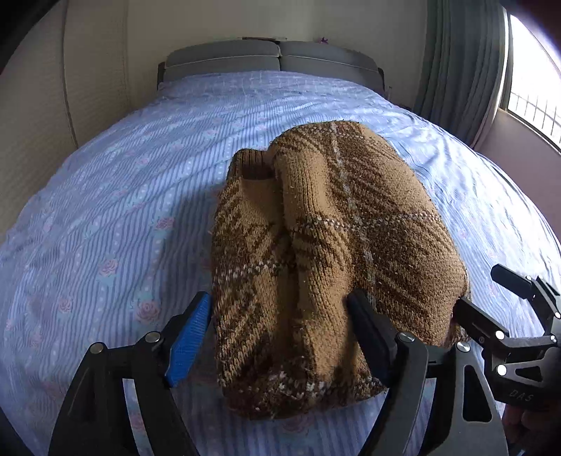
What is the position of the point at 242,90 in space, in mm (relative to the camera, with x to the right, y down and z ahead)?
(-175, -726, 873)

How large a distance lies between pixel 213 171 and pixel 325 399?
26.8 centimetres

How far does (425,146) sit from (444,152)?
0.306 feet

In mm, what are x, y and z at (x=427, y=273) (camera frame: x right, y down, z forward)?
(87, 20, 103)

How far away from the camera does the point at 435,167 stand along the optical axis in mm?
340

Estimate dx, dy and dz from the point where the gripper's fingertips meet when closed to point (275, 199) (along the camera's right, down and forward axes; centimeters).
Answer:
(-0.1, -6.4, 2.9)

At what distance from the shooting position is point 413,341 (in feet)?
0.208

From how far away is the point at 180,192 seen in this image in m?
0.233

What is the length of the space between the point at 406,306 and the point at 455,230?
21.5 centimetres

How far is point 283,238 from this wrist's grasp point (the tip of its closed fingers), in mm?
35

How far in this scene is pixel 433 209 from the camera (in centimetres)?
13.4

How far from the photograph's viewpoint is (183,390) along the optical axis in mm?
105

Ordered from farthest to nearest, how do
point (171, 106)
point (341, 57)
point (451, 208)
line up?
1. point (341, 57)
2. point (171, 106)
3. point (451, 208)

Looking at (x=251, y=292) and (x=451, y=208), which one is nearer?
(x=251, y=292)

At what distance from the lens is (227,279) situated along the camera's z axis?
0.118m

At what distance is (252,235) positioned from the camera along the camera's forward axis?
0.446 ft

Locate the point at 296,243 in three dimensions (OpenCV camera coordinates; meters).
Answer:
(0.011, 0.003, 0.126)

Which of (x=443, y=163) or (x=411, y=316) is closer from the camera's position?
(x=411, y=316)

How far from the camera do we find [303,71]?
1.265 meters

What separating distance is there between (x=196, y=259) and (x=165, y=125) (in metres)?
0.482

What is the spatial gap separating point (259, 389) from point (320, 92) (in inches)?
48.46

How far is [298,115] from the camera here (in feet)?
1.563

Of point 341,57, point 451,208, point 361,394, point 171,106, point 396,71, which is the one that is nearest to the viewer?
point 361,394

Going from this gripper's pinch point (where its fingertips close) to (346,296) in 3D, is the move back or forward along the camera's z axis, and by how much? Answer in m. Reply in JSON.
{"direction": "back", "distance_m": 0.028}

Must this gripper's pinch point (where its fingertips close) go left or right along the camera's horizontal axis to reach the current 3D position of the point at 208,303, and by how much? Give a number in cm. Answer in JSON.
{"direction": "left", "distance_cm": 3.7}

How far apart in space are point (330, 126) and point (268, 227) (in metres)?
0.133
